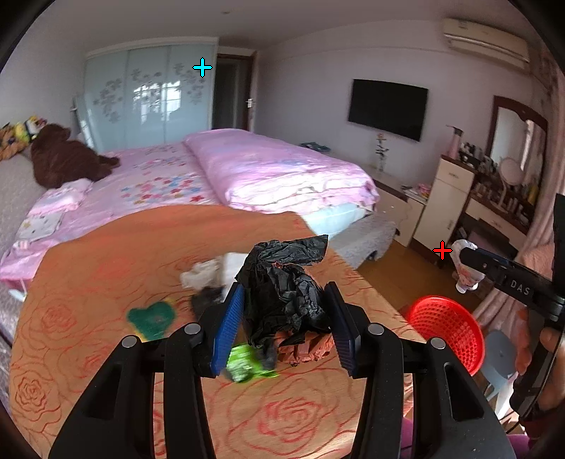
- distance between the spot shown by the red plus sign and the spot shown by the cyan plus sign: 397.8 centimetres
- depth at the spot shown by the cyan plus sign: 257.5 centimetres
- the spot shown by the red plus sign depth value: 131.2 centimetres
